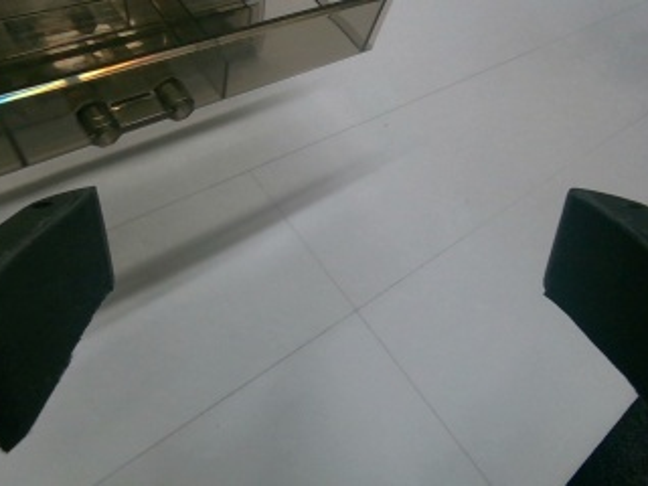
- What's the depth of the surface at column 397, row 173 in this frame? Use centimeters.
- I'd estimate 25.4cm.
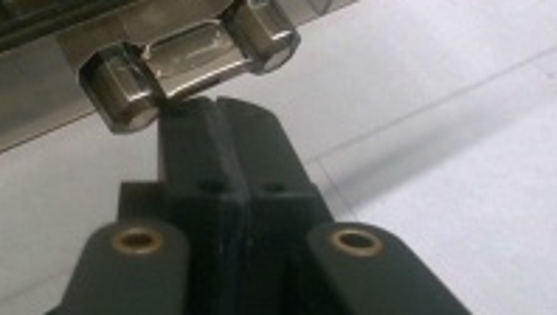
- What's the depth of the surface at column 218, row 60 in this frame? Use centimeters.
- I'd estimate 11.3cm.
